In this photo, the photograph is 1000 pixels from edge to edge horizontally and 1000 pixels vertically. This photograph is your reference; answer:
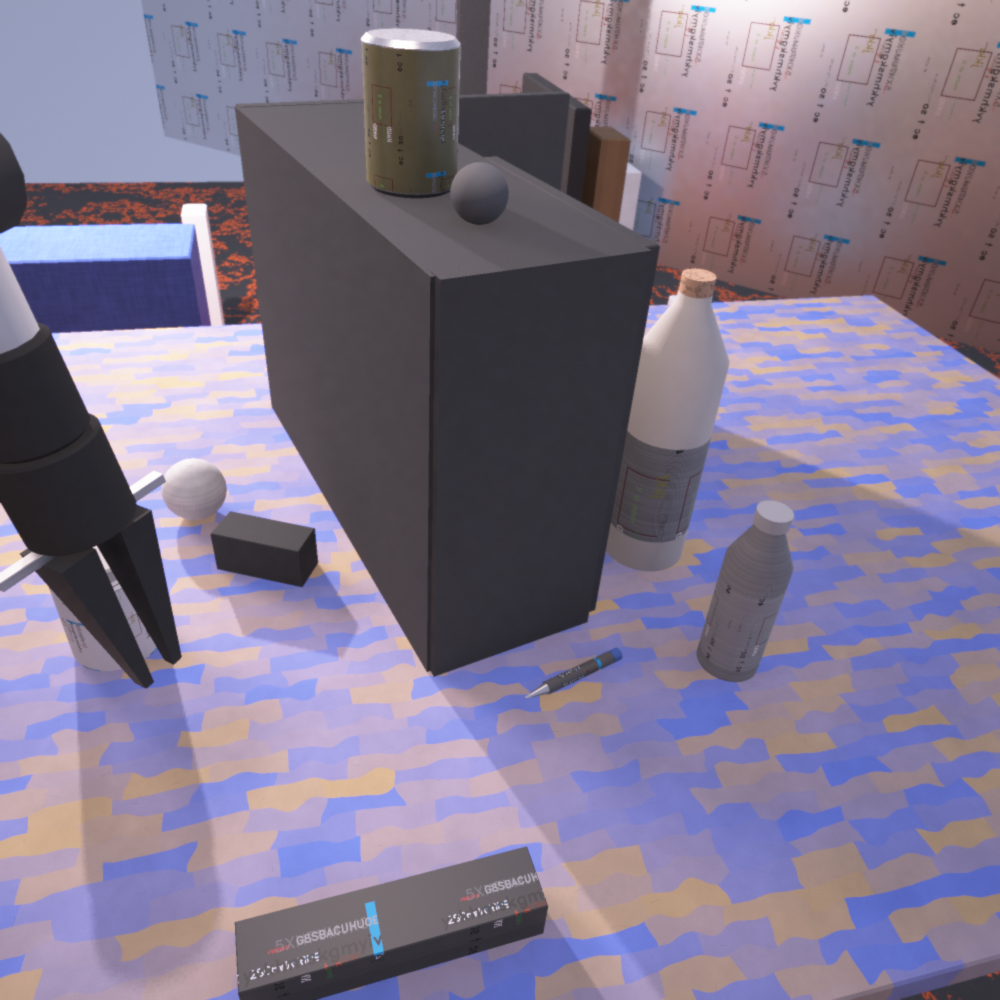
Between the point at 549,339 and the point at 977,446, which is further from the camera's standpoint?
the point at 977,446

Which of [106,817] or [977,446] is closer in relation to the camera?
[106,817]

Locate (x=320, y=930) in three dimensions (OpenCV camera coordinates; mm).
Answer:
(-113, 272, 514)

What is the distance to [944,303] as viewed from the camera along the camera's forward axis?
347.5cm

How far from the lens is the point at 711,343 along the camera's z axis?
73.3 centimetres

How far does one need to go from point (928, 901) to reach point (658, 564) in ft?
1.251

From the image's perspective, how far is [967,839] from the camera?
2.085ft

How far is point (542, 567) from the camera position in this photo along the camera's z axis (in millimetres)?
722

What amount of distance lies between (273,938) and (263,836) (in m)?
0.103

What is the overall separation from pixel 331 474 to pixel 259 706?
27.8cm

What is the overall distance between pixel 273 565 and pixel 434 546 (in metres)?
0.238

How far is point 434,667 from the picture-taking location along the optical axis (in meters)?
0.728

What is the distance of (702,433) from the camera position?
0.777 metres

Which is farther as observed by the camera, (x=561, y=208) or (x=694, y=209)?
(x=694, y=209)

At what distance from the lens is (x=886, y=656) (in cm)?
79.0

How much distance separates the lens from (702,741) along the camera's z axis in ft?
2.282

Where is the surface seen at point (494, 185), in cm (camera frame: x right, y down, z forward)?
(-0.4, -22.3, 57.8)
